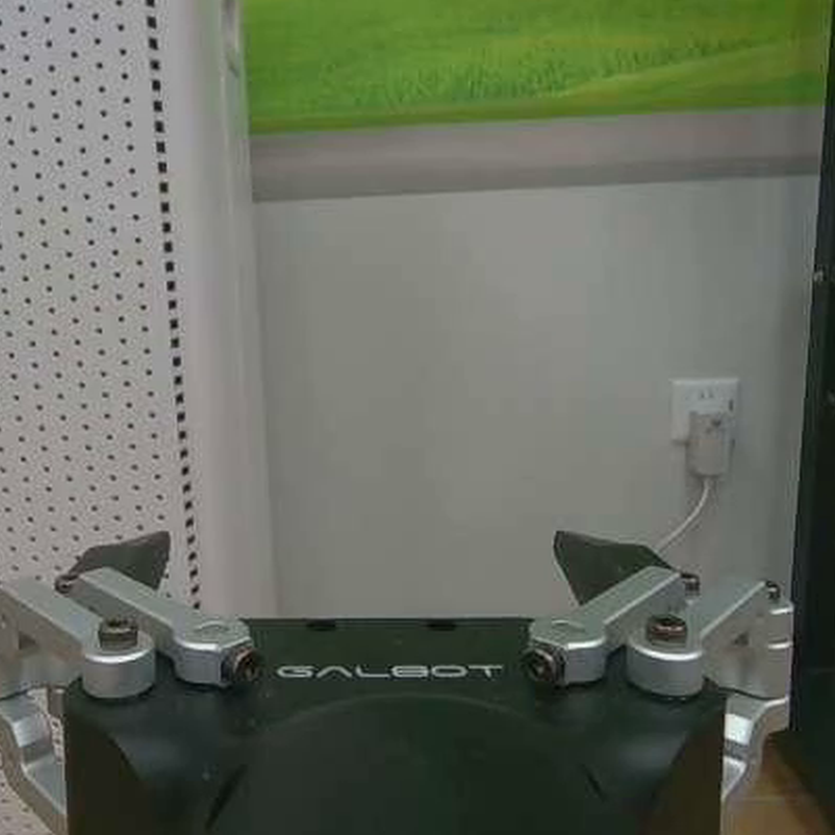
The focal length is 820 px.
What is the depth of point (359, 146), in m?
1.032
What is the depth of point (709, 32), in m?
0.982
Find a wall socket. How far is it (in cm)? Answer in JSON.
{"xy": [690, 394], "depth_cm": 106.2}
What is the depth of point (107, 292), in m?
0.588
